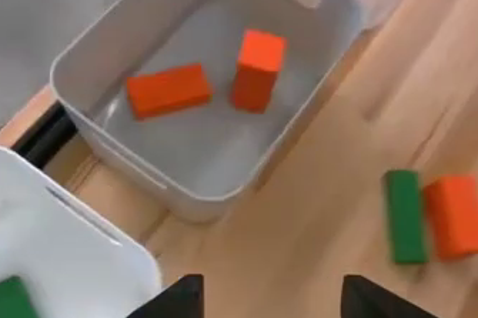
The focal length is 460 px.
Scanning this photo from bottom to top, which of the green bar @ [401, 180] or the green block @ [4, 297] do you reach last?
The green bar
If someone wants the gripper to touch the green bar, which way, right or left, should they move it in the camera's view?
Right
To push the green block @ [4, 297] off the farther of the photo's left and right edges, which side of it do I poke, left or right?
Left
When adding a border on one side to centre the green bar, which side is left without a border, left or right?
Left
